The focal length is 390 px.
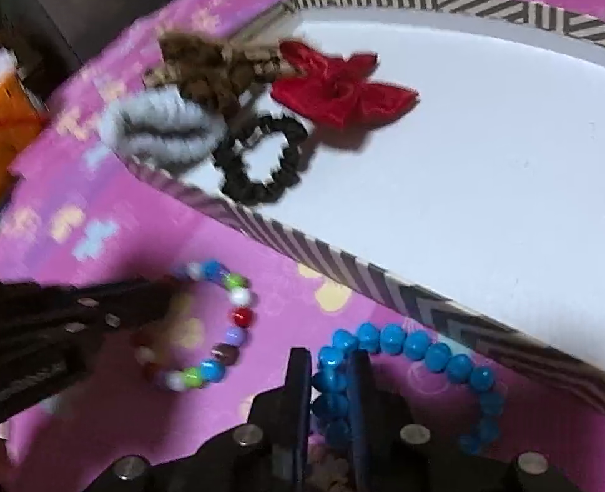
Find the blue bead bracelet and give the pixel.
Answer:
[434,349]

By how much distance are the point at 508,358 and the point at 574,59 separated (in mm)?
220

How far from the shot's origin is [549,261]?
0.133 metres

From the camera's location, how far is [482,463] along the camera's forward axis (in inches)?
2.53

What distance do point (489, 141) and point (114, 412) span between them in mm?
240

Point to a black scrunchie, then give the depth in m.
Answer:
(261, 160), 0.228 m

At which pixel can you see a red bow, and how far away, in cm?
[339, 87], 20.8 cm

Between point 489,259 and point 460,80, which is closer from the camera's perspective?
point 489,259

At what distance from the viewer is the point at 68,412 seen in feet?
0.579

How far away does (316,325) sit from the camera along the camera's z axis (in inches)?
6.21

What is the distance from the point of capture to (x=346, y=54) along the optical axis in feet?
0.891

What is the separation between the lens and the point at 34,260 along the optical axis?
0.279m

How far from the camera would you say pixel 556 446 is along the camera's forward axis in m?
0.097

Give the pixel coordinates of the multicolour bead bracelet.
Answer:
(233,327)

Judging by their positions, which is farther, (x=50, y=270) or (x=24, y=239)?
(x=24, y=239)

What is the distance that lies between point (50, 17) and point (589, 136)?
136.2 cm

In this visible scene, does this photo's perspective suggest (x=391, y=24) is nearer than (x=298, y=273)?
No

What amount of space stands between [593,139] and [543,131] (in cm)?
3.0

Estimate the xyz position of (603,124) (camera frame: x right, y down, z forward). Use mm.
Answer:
(167, -71, 157)

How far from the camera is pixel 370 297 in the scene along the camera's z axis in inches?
6.01

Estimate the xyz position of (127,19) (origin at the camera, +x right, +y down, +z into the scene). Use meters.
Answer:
(-0.625, -0.804, 1.078)
